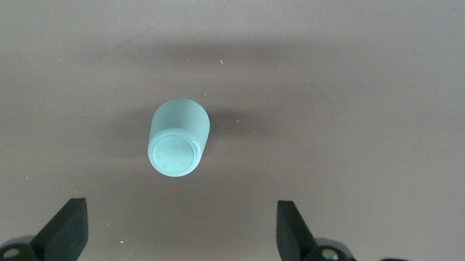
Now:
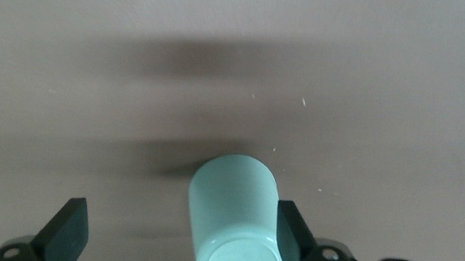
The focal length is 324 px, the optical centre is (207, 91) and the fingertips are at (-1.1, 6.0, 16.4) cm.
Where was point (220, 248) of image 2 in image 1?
[160, 142]
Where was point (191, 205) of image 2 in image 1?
[151, 128]
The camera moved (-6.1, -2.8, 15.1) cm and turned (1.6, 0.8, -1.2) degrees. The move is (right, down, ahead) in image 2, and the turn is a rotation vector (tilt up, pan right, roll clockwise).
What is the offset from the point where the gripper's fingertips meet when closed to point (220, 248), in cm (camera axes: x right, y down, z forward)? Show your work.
Match in image 1: (160, 142)
Lens distortion: small
Without the rotation = (160, 142) rotated by (-1.6, -0.8, 1.2) degrees = (154, 150)
Parallax in y = 150 − 248 = -98 px
Pixels from centre = 150 − 91 = 59 px
Depth = (focal length × move down − pixels from centre × move ahead) / parallax = (324 × (-2.8) − 59 × 15.1) / (-98) = (-907.2 − 890.9) / (-98) = -1798.1 / (-98) = 18.3 cm
Right of the camera ≈ 0.8 cm
Down from the camera ≈ 9.1 cm
Offset = (right, down, depth) − fingertips = (0.8, 9.1, 18.3) − (-1.1, 6.0, 16.4) = (1.9, 3.1, 1.9) cm
Would the fingertips close on that exact spot? no
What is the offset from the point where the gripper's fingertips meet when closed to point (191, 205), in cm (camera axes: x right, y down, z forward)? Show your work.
Match in image 1: (151, 128)
Lens distortion: small
Without the rotation = (151, 128) rotated by (-1.6, -0.8, 1.2) degrees = (145, 136)
Parallax in y = 136 − 205 = -69 px
Pixels from centre = 136 − 91 = 45 px
Depth = (focal length × move down − pixels from centre × move ahead) / parallax = (324 × (-2.8) − 45 × 15.1) / (-69) = (-907.2 − 679.5) / (-69) = -1586.7 / (-69) = 23.0 cm
Right of the camera = (x − centre x) × depth / focal length = (191 − 207) × 23.0 / 324 = -1.1 cm
Down from the camera = (y − centre y) × depth / focal length = (205 − 91) × 23.0 / 324 = 8.1 cm
Offset = (right, down, depth) − fingertips = (-1.1, 8.1, 23.0) − (-1.1, 6.0, 16.4) = (0.0, 2.1, 6.6) cm
Would the fingertips close on that exact spot? no
